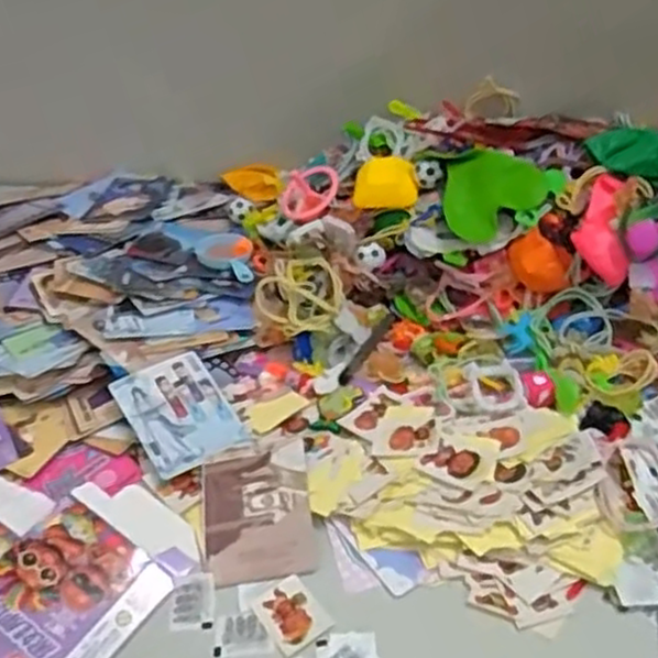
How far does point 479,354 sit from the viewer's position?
1.744 ft

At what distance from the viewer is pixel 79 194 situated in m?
0.754

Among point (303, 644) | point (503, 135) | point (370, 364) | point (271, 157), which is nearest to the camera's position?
point (303, 644)

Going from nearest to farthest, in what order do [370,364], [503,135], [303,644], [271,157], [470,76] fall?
[303,644]
[370,364]
[503,135]
[470,76]
[271,157]

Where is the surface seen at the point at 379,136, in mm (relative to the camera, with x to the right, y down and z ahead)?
(39, -150, 626)

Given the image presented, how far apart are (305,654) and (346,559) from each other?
5.7 cm

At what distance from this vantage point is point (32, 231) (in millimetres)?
700

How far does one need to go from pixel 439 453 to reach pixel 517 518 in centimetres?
5.8

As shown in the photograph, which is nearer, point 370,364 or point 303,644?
point 303,644

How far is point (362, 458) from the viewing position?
18.53 inches

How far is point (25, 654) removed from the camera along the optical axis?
0.408 meters

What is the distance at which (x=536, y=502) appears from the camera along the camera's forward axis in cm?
42.6

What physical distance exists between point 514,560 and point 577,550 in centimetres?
3.3

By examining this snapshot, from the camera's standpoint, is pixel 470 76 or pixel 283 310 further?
pixel 470 76

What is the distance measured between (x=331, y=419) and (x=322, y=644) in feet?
0.461

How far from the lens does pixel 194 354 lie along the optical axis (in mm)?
546

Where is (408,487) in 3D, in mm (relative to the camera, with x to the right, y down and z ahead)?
(45, 90, 450)

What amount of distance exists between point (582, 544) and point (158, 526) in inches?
9.32

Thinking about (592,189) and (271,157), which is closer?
(592,189)

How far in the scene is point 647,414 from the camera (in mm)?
461

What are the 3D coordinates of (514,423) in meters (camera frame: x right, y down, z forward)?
(0.110, 0.056, 0.471)

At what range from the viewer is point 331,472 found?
18.55 inches

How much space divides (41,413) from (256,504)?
18.3cm
